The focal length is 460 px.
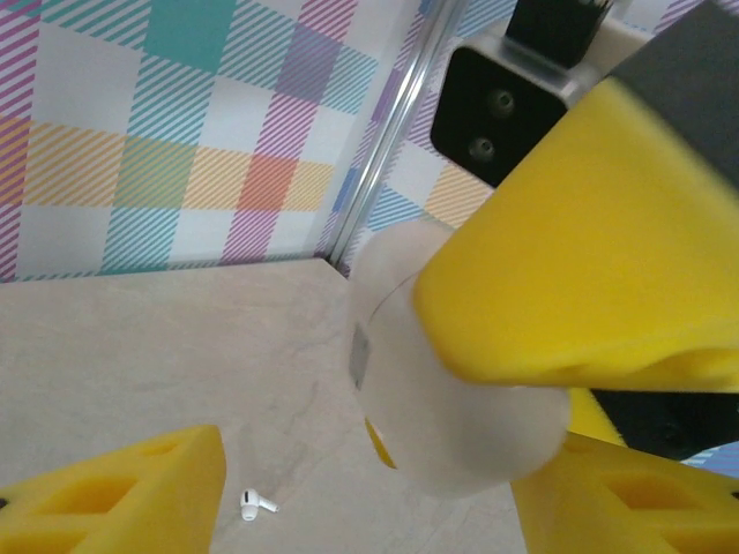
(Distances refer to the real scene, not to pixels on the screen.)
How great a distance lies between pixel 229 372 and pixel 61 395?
155mm

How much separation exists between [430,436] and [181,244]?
2.046 feet

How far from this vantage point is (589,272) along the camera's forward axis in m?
0.050

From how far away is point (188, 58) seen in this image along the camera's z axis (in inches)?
19.44

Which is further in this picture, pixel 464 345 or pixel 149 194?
pixel 149 194

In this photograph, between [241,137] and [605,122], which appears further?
[241,137]

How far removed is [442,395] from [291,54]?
0.616 meters

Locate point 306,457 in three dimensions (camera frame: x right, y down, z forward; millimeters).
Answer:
(-54, 172, 434)

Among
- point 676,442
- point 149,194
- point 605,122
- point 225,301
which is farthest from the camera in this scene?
point 225,301

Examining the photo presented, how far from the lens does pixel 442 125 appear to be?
15.5 centimetres

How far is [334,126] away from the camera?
0.715 m

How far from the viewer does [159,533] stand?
65 mm

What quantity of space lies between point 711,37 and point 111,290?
1.884ft

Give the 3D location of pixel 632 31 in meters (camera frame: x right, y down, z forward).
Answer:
(0.073, -0.067, 0.122)

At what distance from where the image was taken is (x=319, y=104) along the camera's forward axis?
0.667 meters

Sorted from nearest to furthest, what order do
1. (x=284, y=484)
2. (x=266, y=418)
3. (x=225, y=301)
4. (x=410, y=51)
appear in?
(x=284, y=484) < (x=266, y=418) < (x=225, y=301) < (x=410, y=51)

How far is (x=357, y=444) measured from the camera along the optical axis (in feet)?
1.563

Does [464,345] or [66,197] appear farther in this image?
[66,197]

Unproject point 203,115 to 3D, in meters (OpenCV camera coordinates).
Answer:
(-0.192, -0.197, 0.545)

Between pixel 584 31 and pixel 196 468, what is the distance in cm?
14.0

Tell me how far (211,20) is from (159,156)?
16.2 cm

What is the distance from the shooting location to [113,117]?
471 millimetres

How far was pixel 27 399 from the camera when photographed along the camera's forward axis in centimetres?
36.4
